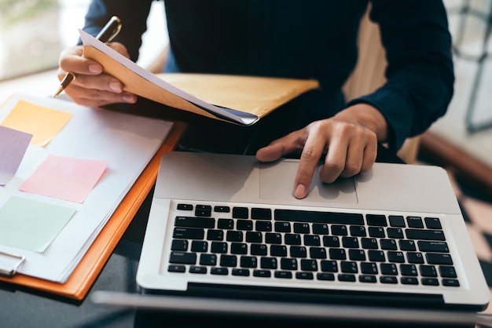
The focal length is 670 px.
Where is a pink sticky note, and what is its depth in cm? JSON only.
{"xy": [64, 177], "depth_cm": 74.0}
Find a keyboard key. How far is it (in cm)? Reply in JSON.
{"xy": [319, 216], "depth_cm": 70.5}
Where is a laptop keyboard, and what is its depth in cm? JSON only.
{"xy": [310, 246], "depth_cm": 67.6}
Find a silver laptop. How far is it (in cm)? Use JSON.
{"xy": [309, 236], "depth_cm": 68.4}
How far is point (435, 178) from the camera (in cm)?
77.0
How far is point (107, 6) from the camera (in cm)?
96.7
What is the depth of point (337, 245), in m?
0.679
